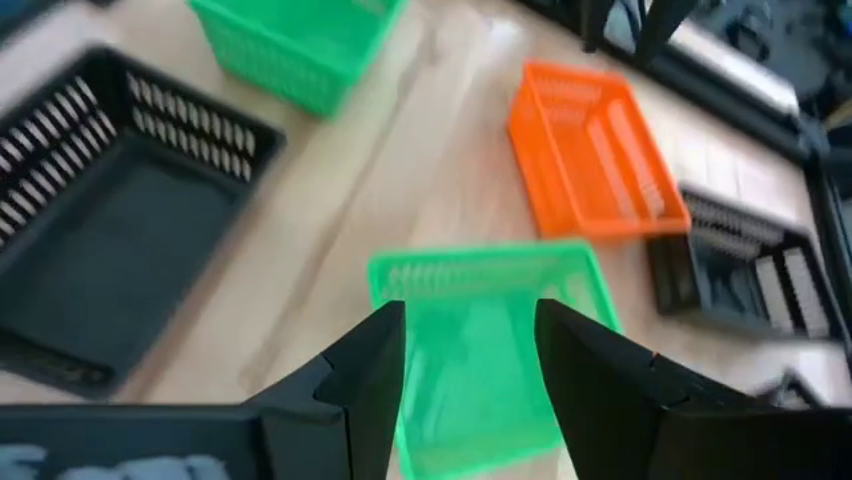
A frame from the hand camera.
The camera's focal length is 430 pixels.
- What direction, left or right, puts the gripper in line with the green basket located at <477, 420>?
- right
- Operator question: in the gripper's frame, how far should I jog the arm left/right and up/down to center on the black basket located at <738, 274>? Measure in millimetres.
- 288 mm to the right and 116 mm down
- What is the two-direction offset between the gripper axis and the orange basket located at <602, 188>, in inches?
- 5.8 in to the right and 1.4 in down
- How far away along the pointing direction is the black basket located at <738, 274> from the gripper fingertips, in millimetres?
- 279 mm
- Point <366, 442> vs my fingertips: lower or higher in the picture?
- lower
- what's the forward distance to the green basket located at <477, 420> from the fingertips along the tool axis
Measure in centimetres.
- 11.3 cm
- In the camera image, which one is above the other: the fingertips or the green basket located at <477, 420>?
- the fingertips
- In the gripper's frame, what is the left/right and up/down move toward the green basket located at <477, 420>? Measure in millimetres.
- 20 mm to the right and 138 mm down
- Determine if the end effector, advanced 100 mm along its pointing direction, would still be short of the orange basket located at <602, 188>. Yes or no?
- yes
